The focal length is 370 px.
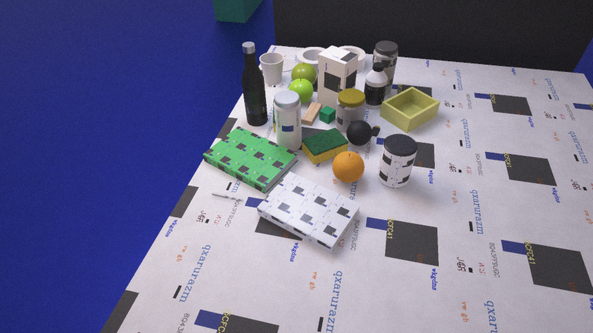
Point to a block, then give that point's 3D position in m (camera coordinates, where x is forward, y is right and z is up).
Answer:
[311, 113], at (1.043, 0.042, 0.149)

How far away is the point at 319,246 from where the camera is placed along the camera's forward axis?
0.747m

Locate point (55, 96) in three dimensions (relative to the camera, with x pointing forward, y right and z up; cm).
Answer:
(226.3, -148.5, 43.0)

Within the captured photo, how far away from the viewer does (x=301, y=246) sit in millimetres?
754

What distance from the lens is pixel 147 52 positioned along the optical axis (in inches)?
103.93

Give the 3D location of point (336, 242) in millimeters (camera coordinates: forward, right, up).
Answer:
(746, 81, -154)

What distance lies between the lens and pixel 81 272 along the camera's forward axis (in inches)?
55.29

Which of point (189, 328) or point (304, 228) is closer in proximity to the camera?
point (189, 328)

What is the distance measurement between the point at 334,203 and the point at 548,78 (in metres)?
0.890

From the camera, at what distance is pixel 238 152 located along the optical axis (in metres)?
0.925

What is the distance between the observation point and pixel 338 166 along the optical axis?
0.839m

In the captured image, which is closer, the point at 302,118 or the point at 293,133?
the point at 293,133

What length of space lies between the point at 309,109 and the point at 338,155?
0.254 metres

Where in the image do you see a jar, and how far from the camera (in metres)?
[349,108], 0.946 metres

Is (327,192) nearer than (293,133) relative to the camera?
Yes

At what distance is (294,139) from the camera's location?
0.925 m

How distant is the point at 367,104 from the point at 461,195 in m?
0.380

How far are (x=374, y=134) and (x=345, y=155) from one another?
185mm

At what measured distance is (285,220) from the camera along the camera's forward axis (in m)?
0.770

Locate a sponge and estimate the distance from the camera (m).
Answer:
[324, 145], 0.915 m
